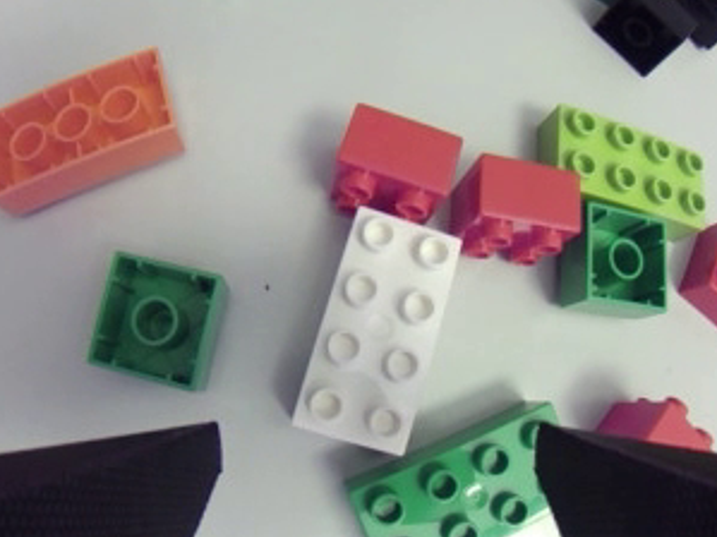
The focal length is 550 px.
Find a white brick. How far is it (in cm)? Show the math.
Position in the image: (380, 329)
Edge pixels: (345, 442), (414, 223)
Size in pixels = sqrt((414 - 345)^2 + (442 - 223)^2) = 230 px
Actual size: about 6.3 cm
Depth = focal length * actual size / size in pixels = 550 * 6.3 / 230 = 15.1 cm
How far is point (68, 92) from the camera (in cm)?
14.2
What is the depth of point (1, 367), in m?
0.142
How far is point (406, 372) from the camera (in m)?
0.143
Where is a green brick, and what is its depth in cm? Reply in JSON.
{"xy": [454, 490], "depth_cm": 13.9}
